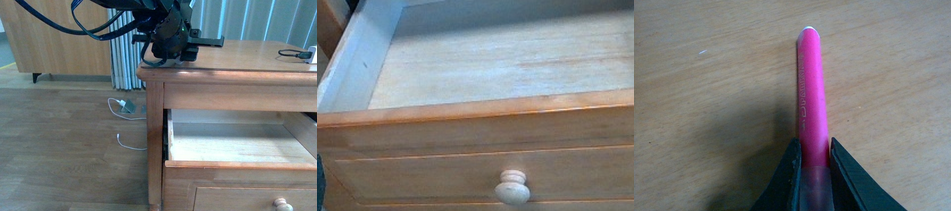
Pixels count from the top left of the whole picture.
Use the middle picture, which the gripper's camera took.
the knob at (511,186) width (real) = 2.3cm.
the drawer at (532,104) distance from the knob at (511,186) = 7.5cm.
